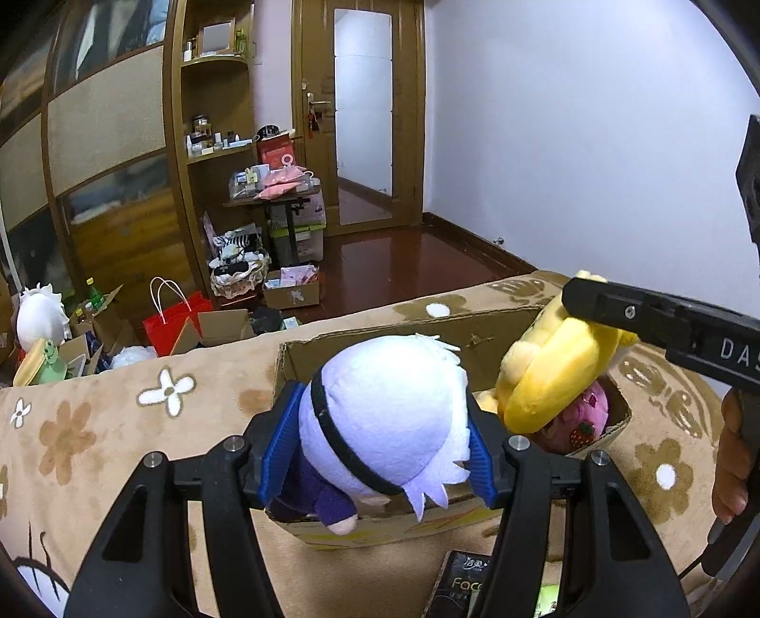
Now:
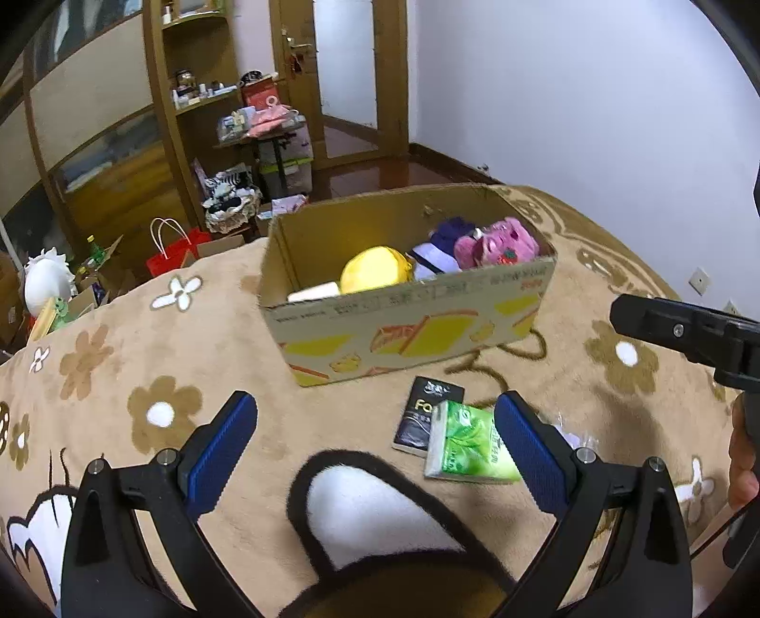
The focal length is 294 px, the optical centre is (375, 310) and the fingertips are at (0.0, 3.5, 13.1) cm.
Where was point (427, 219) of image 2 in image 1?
[472, 349]
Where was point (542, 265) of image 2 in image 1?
[616, 433]
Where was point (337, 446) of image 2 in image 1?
[358, 614]
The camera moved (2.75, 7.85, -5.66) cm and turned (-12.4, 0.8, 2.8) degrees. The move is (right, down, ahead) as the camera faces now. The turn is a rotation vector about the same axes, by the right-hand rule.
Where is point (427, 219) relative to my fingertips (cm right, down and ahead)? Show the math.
Match in image 1: (472, 349)
Lens distortion: too large to triangulate
Estimated depth ≈ 31.9 cm
Right of the camera ≈ 5.8 cm
Down from the camera ≈ -10.3 cm
From the fingertips = (right, down, depth) - fingertips = (5.8, -10.3, 31.9) - (0.0, 3.5, 13.1) = (5.8, -13.8, 18.8) cm
Would closing now pinch that exact spot? no
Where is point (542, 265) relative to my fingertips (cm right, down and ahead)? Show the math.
Match in image 1: (616, 433)
Lens distortion: too large to triangulate
Estimated depth ≈ 20.5 cm
Right of the camera ≈ 13.3 cm
Down from the camera ≈ -3.6 cm
From the fingertips = (right, down, depth) - fingertips = (13.3, -3.6, 20.5) - (0.0, 3.5, 13.1) = (13.3, -7.1, 7.4) cm
Would closing now pinch that exact spot? no
